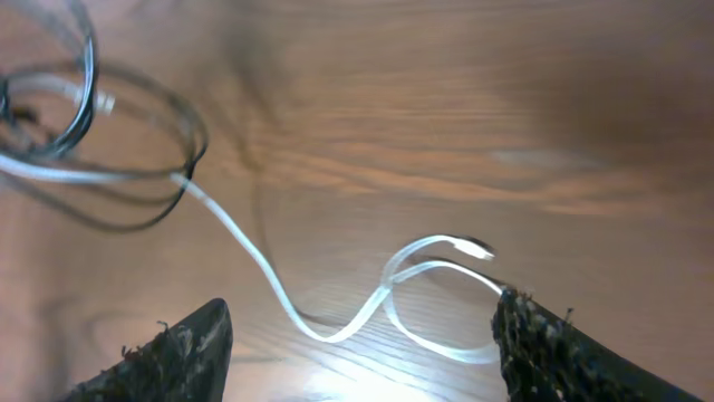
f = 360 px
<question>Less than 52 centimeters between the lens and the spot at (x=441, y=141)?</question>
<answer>yes</answer>
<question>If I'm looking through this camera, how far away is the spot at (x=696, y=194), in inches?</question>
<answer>Roughly 10.5 inches.</answer>
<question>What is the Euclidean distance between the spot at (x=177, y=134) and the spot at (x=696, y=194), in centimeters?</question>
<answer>My estimate is 53.7 centimeters.</answer>
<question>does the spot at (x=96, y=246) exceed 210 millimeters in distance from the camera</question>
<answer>yes</answer>
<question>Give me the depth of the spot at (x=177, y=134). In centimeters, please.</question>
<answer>47.6 centimeters from the camera.</answer>
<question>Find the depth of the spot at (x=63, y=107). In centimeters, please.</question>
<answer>Somewhere near 58.5 centimeters.</answer>
